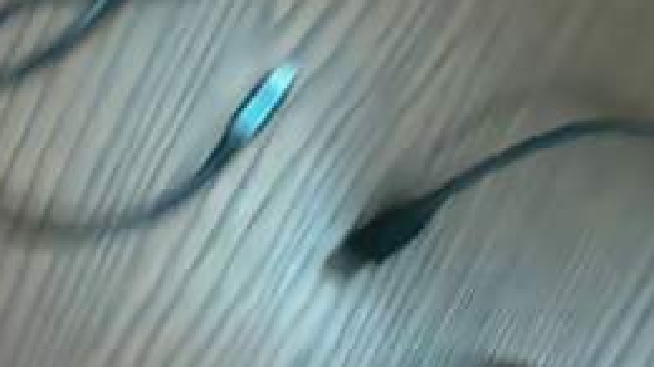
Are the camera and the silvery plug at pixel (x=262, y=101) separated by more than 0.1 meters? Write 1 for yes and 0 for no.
1
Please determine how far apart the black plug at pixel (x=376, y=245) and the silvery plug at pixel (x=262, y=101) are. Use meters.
Roughly 0.066 meters.
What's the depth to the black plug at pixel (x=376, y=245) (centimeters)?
Roughly 29.9 centimeters.
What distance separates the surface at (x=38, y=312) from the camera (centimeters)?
Roughly 31.8 centimeters.
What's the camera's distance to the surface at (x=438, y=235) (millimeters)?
Roughly 298 millimeters.
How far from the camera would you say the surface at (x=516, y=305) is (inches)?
Roughly 11.7 inches.
